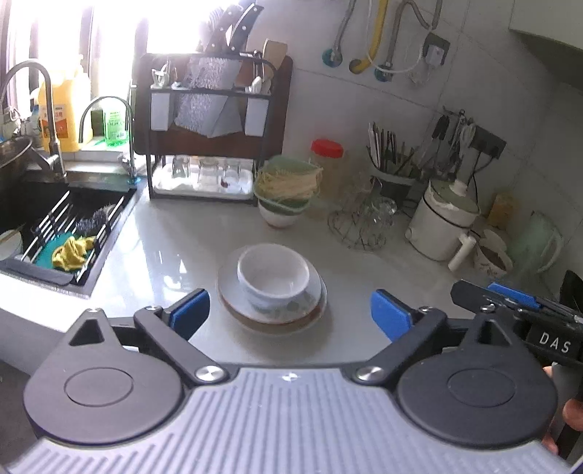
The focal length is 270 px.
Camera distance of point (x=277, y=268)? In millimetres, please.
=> Approx. 496 millimetres.
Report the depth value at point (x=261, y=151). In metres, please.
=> Approx. 0.649 metres.
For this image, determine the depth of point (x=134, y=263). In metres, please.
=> Approx. 0.485 metres.
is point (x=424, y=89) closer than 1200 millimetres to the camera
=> Yes.
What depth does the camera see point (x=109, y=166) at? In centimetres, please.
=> Approx. 72.7 centimetres.
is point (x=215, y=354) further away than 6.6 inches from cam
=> Yes.
